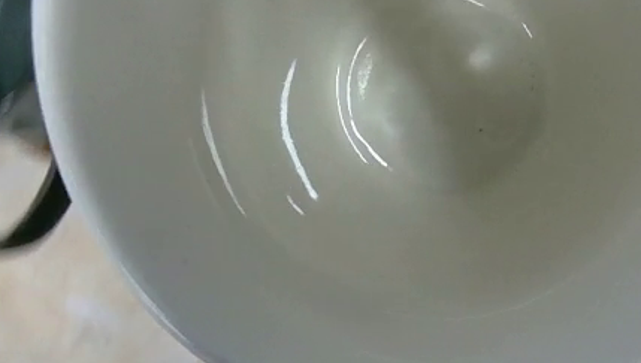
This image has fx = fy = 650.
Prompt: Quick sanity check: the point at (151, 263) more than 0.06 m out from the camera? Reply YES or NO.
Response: YES.

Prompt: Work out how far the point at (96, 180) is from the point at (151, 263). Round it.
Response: Around 0.01 m.

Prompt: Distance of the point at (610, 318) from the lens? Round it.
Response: Around 0.07 m.

